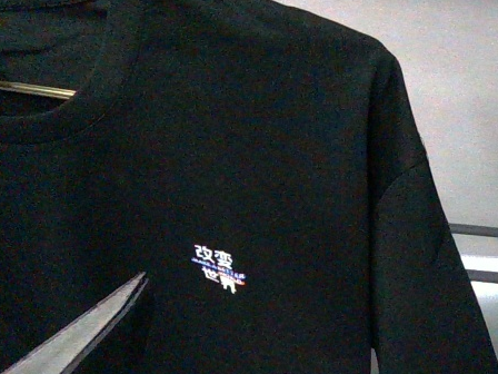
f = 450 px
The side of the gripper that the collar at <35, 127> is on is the left.
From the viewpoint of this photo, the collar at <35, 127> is 27 cm away.
